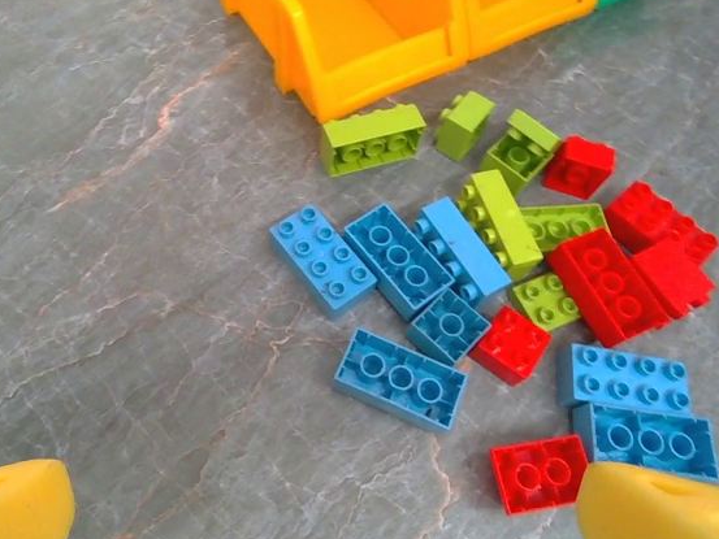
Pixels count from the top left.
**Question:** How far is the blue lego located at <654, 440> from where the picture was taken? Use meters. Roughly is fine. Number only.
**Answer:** 0.26

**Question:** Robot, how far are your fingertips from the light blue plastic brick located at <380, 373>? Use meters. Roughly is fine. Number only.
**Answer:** 0.17

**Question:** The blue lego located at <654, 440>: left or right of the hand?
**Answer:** right

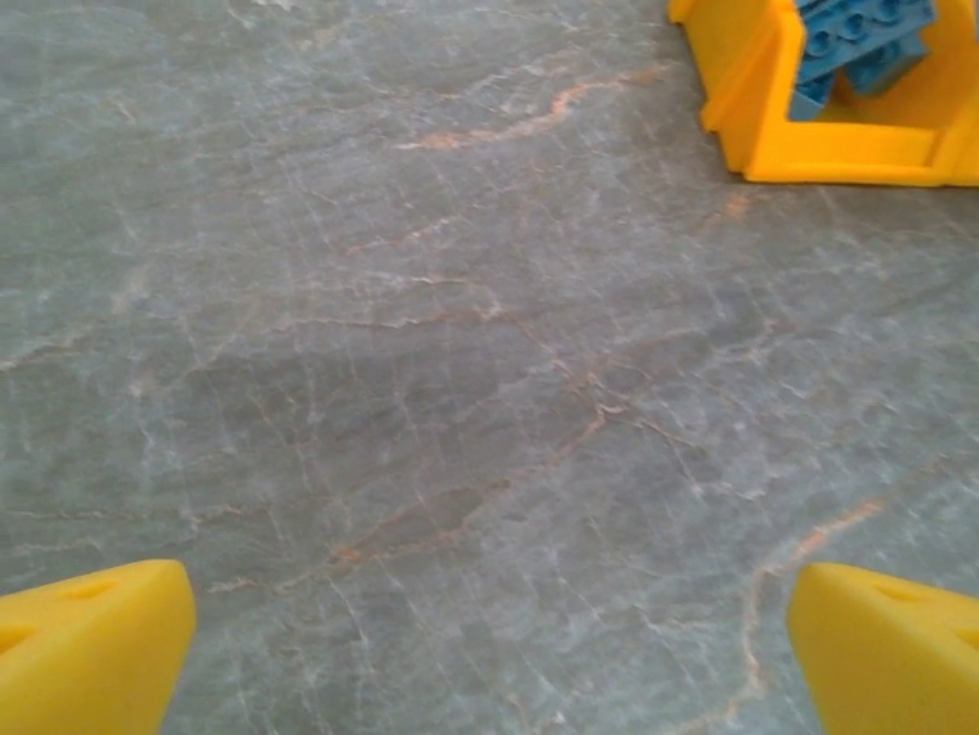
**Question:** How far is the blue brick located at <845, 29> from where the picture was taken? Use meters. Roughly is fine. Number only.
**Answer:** 0.33

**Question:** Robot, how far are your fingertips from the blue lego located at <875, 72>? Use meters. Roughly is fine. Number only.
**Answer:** 0.38

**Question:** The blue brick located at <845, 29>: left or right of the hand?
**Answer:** right

